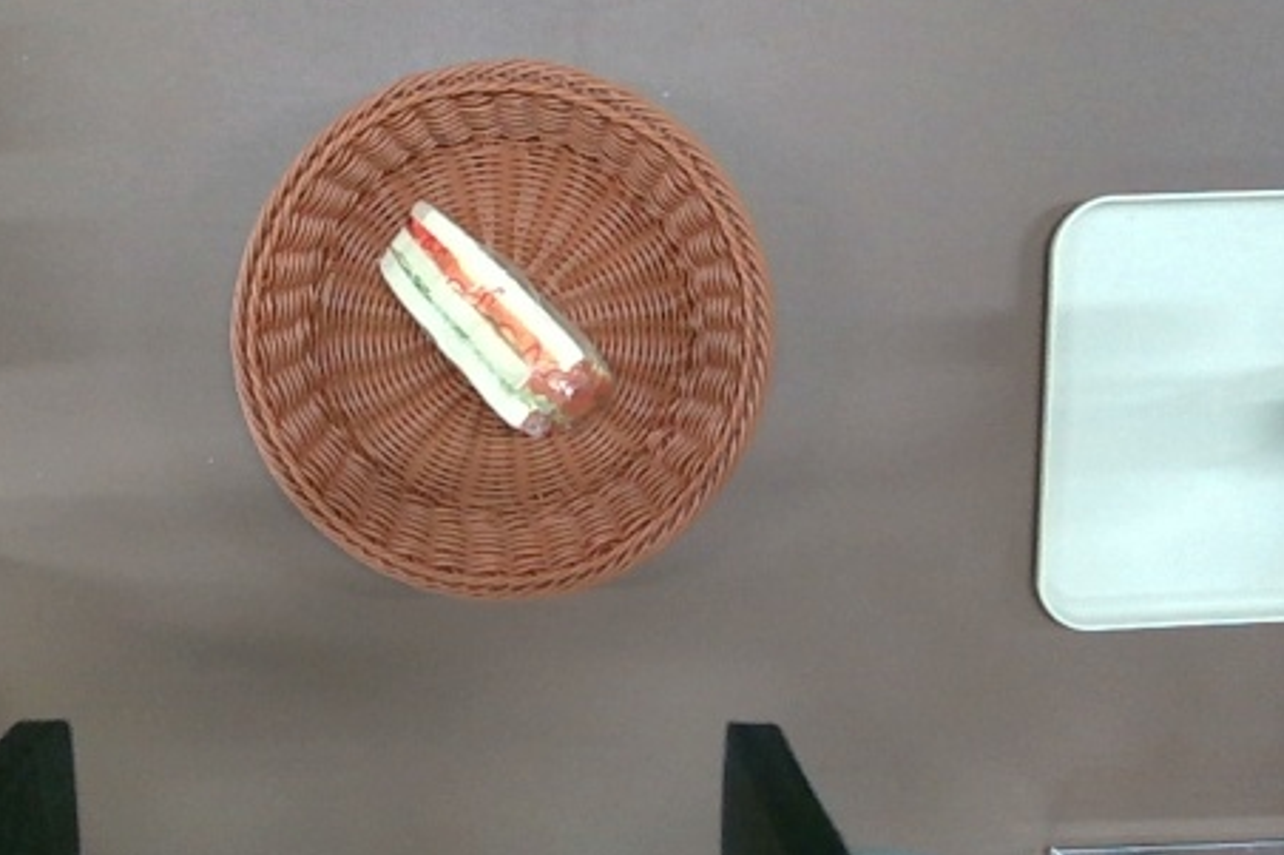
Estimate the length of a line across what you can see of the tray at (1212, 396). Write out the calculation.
Physical span ~ 25.3 cm
Edges: (1212, 194), (1212, 623)
Apparent span = 623 - 194 = 429 px
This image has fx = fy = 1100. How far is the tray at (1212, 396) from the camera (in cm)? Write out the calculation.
Depth = focal length * physical span / apparent span = 1100 * 25.3 / 429 = 64.9 cm
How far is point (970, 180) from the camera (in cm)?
61.3
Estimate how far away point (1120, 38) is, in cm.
60.1
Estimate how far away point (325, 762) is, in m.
0.659
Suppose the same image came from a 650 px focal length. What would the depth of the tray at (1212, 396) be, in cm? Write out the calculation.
Depth = focal length * physical span / apparent span = 650 * 25.3 / 429 = 38.3 cm
